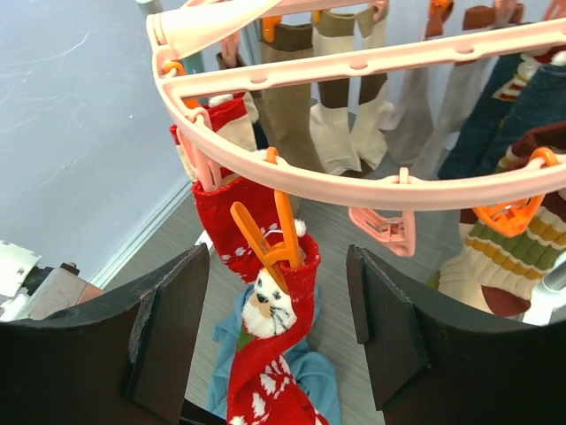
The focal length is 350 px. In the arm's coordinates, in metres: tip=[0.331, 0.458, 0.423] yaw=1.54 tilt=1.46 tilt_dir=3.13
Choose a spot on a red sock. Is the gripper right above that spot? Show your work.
Red sock: pixel (263, 393)
Spot straight below the gripper: (294, 298)
Offset right in the image ≈ -0.022 m
Offset up in the image ≈ -0.046 m
Image right, in the arm's axes = (cos(yaw), sin(yaw)) = (cos(1.54), sin(1.54)) = (0.031, 1.000)
Image up, in the arm's axes = (-sin(yaw), cos(yaw)) = (-1.000, 0.031)
Move = offset right × image right + offset up × image up = -0.022 × (0.031, 1.000) + (-0.046) × (-1.000, 0.031) = (0.045, -0.023) m
New position = tip + move = (0.331, 0.458) + (0.045, -0.023) = (0.376, 0.435) m
Distance to move = √(0.045² + (-0.023)²) = 0.051 m
Lined up (within 0.02 m)? 0.051 ≥ 0.02, so no
